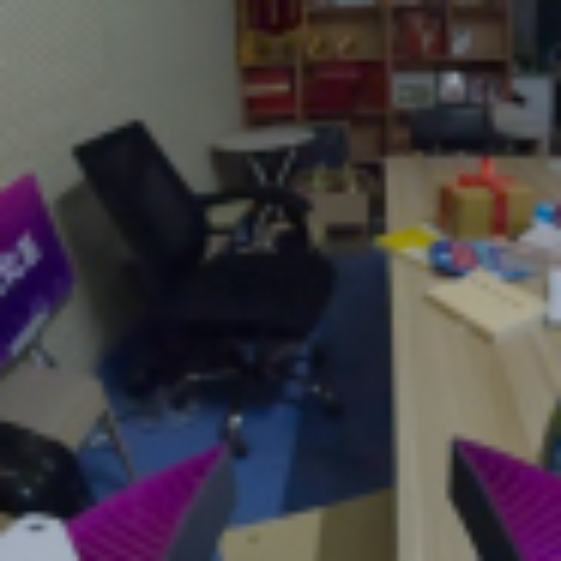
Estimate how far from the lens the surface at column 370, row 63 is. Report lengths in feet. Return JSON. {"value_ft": 11.1}
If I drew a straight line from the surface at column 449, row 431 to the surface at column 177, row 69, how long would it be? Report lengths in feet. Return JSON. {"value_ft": 7.9}
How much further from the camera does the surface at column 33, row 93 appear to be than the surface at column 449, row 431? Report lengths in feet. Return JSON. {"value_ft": 2.8}
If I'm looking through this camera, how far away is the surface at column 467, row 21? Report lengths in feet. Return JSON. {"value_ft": 10.4}
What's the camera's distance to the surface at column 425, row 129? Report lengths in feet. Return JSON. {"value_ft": 8.5}
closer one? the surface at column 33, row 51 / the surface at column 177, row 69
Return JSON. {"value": "surface at column 33, row 51"}
